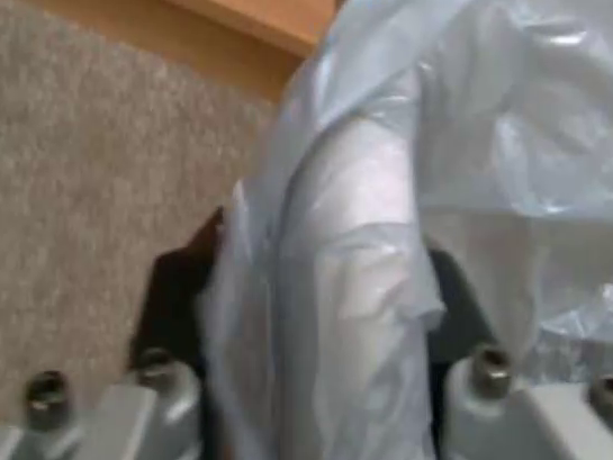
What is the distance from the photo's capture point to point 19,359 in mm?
301

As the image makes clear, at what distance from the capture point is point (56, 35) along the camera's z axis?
1.194 feet

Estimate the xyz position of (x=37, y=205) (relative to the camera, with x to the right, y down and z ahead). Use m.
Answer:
(-0.171, -0.012, 0.330)

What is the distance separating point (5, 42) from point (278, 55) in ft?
0.616

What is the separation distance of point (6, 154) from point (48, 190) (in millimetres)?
32

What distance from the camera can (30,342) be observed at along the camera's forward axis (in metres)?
0.305

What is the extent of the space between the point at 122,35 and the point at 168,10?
0.040m

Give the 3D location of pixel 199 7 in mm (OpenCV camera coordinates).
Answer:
(-71, -111, 358)

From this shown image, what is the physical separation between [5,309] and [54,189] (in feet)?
0.219

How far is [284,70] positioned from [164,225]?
120mm

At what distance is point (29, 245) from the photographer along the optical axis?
320 millimetres

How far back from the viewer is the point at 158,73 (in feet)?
1.285

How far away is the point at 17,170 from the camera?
1.083ft

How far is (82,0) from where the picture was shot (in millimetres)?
357

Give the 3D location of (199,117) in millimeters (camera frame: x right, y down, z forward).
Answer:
(-79, -62, 396)

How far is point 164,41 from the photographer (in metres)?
0.381

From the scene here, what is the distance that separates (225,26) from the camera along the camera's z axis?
375 mm

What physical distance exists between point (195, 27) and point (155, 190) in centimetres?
8.9
